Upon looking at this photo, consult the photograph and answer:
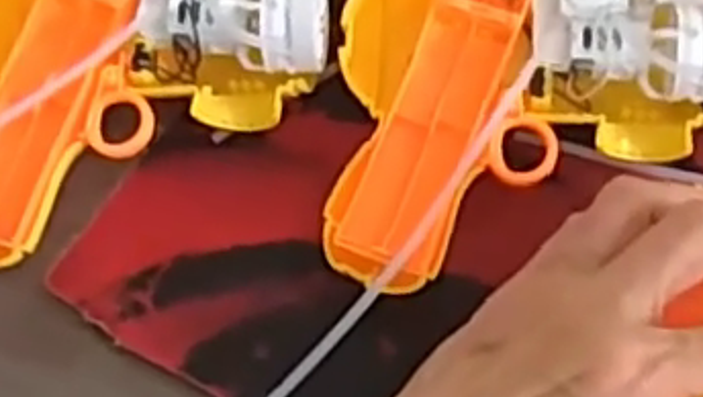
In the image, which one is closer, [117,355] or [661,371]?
[661,371]

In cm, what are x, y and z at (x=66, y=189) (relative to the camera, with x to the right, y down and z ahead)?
(-10.3, -0.4, 42.4)

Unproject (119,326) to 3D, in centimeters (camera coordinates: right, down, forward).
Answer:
(-8.0, 4.4, 40.6)

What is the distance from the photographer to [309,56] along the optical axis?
1.333ft

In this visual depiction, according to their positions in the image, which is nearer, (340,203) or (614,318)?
(614,318)

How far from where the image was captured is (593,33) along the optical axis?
393mm

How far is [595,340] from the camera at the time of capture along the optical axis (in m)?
0.32

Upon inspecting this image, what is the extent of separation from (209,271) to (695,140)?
0.18 m

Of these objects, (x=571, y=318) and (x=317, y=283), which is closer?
(x=571, y=318)

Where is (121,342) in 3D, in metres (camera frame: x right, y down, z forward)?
(-0.079, 0.049, 0.404)

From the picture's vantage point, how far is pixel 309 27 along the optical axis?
0.40m

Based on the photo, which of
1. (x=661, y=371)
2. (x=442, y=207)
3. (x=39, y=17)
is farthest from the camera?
(x=39, y=17)

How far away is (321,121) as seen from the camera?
43.4cm

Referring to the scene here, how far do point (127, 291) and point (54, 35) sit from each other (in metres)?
0.10

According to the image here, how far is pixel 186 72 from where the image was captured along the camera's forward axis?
16.73 inches

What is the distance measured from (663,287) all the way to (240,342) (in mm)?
149

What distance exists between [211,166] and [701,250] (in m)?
0.19

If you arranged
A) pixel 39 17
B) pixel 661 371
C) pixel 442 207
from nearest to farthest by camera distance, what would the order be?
pixel 661 371
pixel 442 207
pixel 39 17

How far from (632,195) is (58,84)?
0.21 metres

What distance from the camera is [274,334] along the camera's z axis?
1.320 ft

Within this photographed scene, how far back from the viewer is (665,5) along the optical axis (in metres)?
0.40

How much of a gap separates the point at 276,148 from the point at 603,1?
0.13m

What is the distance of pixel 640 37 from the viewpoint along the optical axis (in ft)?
1.29
